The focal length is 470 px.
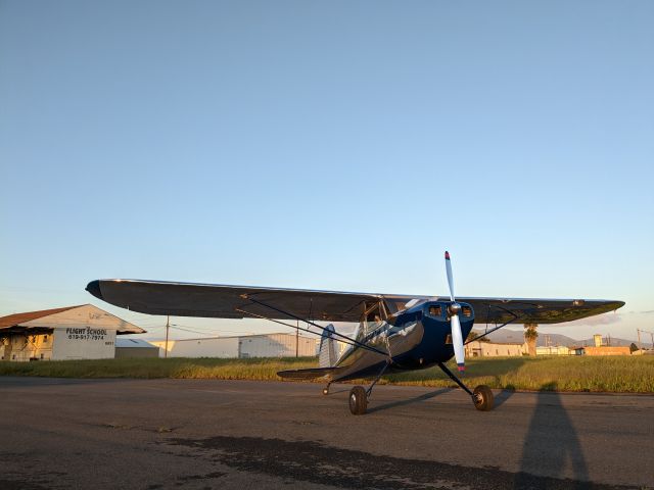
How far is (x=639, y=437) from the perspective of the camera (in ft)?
22.1

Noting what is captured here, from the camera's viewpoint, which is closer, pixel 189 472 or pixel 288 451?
pixel 189 472

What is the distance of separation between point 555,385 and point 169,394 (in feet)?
43.8

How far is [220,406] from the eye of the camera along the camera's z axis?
11633 millimetres

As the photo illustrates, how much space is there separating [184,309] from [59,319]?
161 ft

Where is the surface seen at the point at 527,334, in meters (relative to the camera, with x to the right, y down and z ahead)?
(25.61, 11.40, 60.09)

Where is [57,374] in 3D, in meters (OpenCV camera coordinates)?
(-18.46, 8.86, 32.31)

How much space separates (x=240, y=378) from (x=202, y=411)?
16.9 m

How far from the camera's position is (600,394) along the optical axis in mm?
14578

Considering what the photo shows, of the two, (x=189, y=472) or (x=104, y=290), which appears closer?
(x=189, y=472)

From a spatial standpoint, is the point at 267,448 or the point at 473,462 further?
the point at 267,448

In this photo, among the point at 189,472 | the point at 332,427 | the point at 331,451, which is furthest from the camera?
the point at 332,427

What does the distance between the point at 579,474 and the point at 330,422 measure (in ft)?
16.2

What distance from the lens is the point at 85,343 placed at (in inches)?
2180

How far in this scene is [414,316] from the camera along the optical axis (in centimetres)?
963

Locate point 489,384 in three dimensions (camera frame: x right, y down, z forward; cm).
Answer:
(620, 531, 1794)

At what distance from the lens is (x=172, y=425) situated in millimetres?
8375

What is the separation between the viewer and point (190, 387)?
19.6 meters

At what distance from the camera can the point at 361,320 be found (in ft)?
40.7

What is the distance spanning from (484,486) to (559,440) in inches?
117

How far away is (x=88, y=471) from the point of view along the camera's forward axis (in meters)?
4.89

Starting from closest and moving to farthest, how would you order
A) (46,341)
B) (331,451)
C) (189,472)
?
1. (189,472)
2. (331,451)
3. (46,341)

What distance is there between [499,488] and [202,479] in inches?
108
